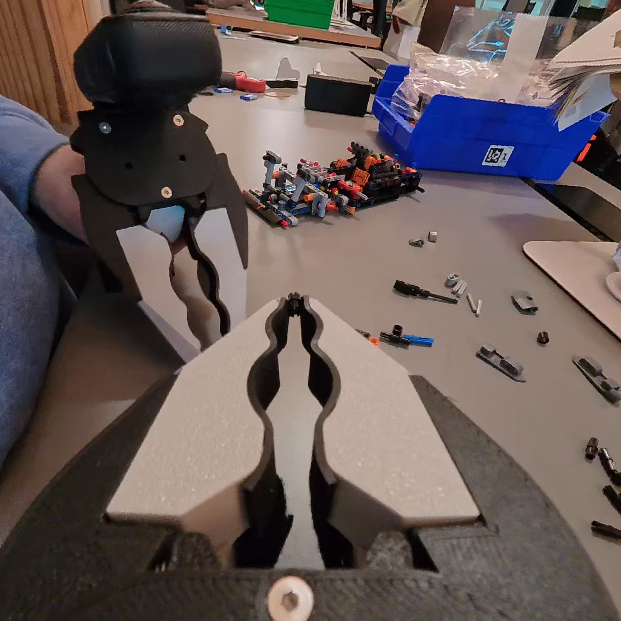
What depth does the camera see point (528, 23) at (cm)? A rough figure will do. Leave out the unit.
53
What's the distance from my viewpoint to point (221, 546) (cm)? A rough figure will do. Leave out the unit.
7
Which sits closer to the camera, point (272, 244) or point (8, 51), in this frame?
point (272, 244)
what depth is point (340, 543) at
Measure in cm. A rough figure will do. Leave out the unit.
18
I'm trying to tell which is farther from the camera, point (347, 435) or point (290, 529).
point (290, 529)
